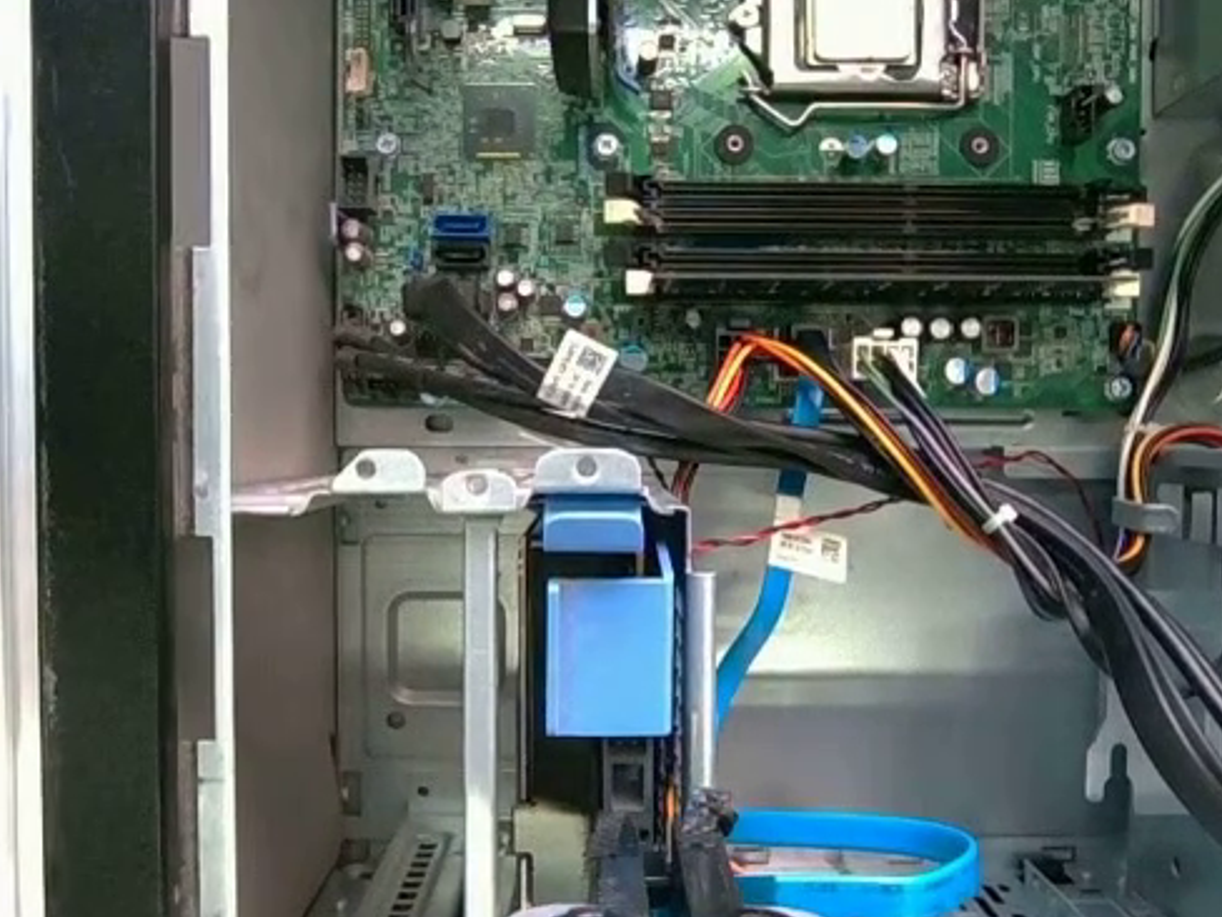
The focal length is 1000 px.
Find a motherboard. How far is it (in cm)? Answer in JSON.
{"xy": [679, 103], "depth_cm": 29.9}
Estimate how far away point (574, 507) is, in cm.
16.1
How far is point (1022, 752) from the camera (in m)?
0.324
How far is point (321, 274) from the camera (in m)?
0.285
